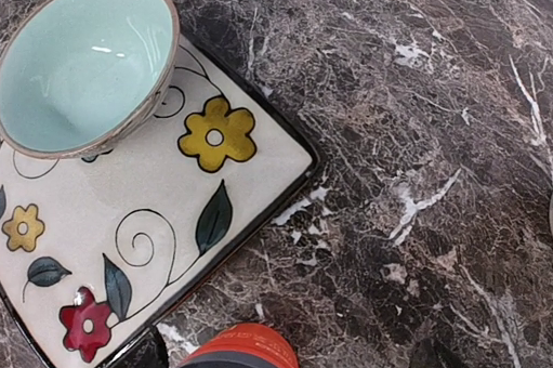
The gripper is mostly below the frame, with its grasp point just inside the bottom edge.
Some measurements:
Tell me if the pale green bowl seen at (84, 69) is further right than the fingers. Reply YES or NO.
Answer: NO
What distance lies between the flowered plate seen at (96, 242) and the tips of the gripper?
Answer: About 159 mm
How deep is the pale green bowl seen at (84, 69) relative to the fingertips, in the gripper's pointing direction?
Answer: About 153 mm
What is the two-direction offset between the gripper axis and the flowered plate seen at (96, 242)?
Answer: Left: 116 mm, down: 38 mm
